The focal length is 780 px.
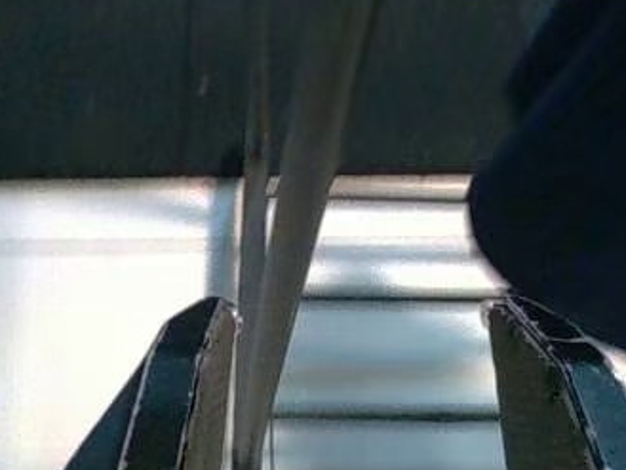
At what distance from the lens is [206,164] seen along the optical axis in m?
0.896

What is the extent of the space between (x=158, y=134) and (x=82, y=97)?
10.5cm

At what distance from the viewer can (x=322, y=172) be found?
0.250m

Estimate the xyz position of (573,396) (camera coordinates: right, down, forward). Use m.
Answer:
(0.028, 0.017, 0.083)

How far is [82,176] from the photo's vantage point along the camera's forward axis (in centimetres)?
87.8

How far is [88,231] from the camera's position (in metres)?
0.855

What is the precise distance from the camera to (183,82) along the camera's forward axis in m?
0.945

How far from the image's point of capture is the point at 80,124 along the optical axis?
90.6 centimetres

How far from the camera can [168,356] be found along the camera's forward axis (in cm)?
8.9

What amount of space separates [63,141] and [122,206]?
0.361ft

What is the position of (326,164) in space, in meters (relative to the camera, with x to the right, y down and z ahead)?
(0.004, -0.022, 0.246)

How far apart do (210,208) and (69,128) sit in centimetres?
19.7

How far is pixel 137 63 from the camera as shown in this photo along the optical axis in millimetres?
953

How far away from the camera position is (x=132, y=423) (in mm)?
80

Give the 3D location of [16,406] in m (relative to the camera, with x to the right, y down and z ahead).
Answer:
(-0.286, 0.165, 0.752)

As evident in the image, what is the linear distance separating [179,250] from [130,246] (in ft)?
0.178

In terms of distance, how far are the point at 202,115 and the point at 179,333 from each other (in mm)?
849
